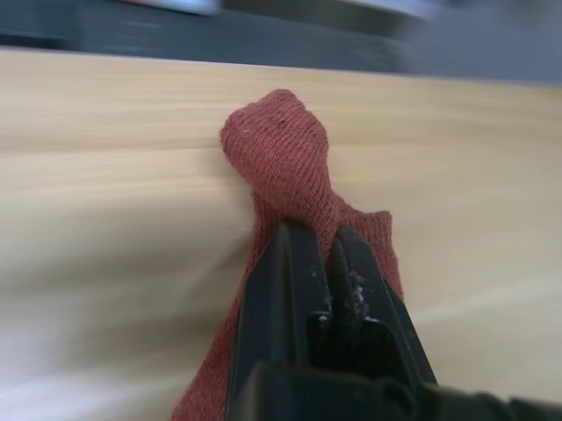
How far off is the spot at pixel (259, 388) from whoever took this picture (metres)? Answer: approx. 0.048m
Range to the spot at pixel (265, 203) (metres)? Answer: approx. 0.093m
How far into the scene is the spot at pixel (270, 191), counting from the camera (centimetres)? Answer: approx. 8.6cm
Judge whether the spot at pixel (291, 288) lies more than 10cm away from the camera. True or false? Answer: false
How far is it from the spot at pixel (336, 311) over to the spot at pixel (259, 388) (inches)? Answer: approx. 0.9in
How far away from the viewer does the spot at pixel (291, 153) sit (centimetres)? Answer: approx. 8.6cm
